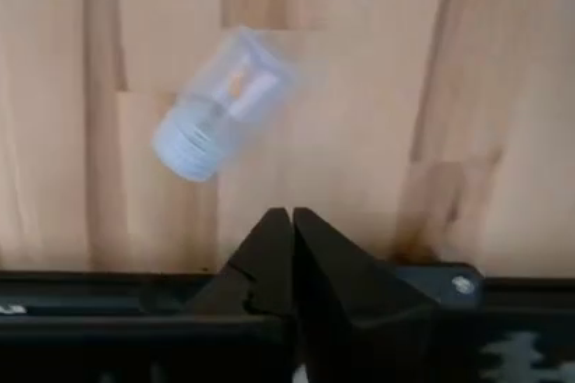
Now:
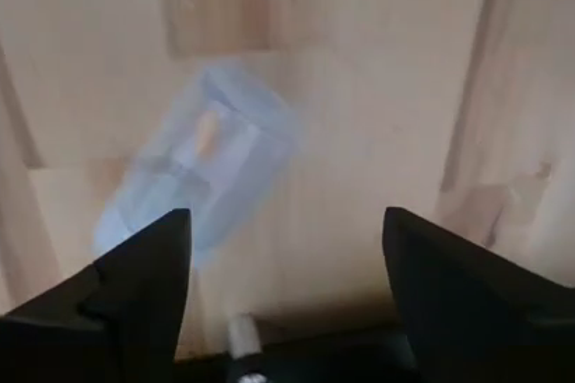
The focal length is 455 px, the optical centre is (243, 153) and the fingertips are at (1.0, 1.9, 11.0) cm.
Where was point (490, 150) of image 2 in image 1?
[448, 132]
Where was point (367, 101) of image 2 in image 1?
[352, 77]
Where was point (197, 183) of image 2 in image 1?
[225, 115]
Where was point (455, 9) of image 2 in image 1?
[417, 16]
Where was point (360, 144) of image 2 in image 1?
[346, 110]
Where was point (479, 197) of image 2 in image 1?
[441, 172]
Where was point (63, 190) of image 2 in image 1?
[136, 109]
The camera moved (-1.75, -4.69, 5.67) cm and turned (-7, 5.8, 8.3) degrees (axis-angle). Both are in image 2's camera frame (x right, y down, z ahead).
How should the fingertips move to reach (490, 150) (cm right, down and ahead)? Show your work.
In image 1: (448, 132)
Lens distortion: small
With the camera's turn undone = (448, 132) rotated by (7, -5.8, -8.3) degrees = (389, 52)
Parallax in x = 389 - 490 = -101 px
Pixels from centre = 389 - 243 = 146 px
Depth = (focal length × move right - pixels from centre × move ahead) / parallax = (455 × (-1.75) - 146 × 5.67) / (-101) = (-796.25 - 827.82) / (-101) = -1624.07 / (-101) = 16.1 cm
Right of the camera = (x - centre x) × depth / focal length = (490 - 243) × 16.1 / 455 = 8.7 cm
Down from the camera = (y - centre y) × depth / focal length = (150 - 153) × 16.1 / 455 = -0.1 cm
From the fingertips = (right, down, depth) - fingertips = (8.7, -0.1, 16.1) - (1.0, 1.9, 11.0) = (7.7, -2.0, 5.1) cm
Between the fingers? no
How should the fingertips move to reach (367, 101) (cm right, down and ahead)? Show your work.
In image 1: (352, 77)
Lens distortion: small
With the camera's turn undone = (352, 77) rotated by (7, -5.8, -8.3) degrees = (291, 8)
Parallax in y = 8 - 101 = -93 px
Pixels from centre = 8 - 153 = -145 px
Depth = (focal length × move down - pixels from centre × move ahead) / parallax = (455 × (-4.69) - (-145) × 5.67) / (-93) = (-2133.95 - (-822.15)) / (-93) = -1311.8 / (-93) = 14.1 cm
Right of the camera = (x - centre x) × depth / focal length = (367 - 243) × 14.1 / 455 = 3.8 cm
Down from the camera = (y - centre y) × depth / focal length = (101 - 153) × 14.1 / 455 = -1.6 cm
From the fingertips = (right, down, depth) - fingertips = (3.8, -1.6, 14.1) - (1.0, 1.9, 11.0) = (2.8, -3.5, 3.1) cm
Between the fingers? no
